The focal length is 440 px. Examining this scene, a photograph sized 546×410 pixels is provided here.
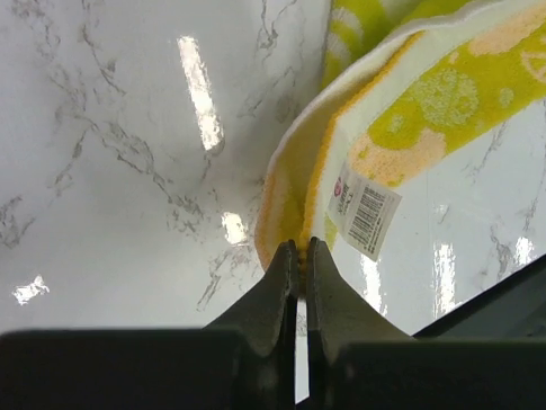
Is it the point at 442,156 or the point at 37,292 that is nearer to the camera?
the point at 37,292

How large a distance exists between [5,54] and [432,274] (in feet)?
0.801

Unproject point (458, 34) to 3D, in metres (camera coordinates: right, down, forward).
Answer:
(0.084, -0.077, 0.192)

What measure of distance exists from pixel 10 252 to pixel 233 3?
12.1 cm

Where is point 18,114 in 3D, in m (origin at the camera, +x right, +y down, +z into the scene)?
(-0.083, -0.030, 0.149)

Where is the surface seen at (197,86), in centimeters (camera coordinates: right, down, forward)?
(-2.9, -4.6, 17.1)

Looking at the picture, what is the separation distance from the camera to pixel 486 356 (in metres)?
0.032

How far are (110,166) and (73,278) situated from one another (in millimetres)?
46

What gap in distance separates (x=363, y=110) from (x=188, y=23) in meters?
0.075

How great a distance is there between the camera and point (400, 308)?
0.270 meters

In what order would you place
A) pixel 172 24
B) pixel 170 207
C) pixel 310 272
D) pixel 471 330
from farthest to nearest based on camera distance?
pixel 471 330, pixel 170 207, pixel 172 24, pixel 310 272

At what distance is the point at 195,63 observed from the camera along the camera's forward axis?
168 mm

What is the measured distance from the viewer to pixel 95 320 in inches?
7.27

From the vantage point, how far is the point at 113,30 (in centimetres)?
15.3

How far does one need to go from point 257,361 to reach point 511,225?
306 millimetres

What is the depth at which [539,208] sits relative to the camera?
306 mm

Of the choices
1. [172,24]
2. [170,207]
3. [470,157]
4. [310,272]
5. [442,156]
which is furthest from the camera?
[470,157]

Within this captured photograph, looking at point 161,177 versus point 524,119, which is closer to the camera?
point 161,177

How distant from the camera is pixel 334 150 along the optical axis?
0.172m

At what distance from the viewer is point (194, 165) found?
181mm

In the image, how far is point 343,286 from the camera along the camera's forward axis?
102mm

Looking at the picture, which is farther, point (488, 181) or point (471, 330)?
point (471, 330)

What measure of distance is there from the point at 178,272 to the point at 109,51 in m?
0.092
